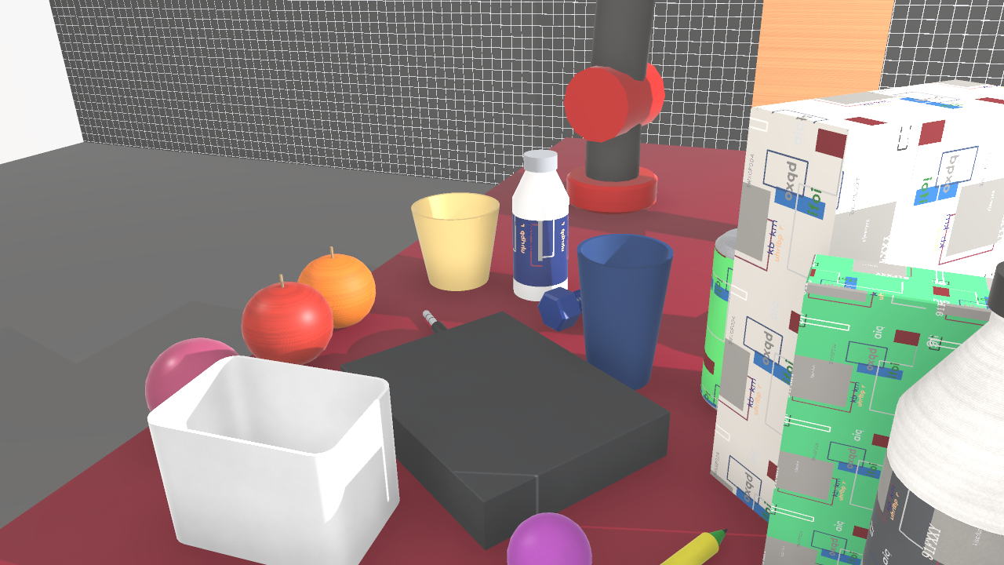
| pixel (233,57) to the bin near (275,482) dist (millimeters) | 4498 |
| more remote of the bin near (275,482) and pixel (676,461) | pixel (676,461) |
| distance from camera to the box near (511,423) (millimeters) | 469 |
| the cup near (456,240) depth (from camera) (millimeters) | 703 |
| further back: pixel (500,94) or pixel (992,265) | pixel (500,94) |
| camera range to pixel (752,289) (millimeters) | 407 |
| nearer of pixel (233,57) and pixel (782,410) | pixel (782,410) |
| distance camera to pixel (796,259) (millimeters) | 375 |
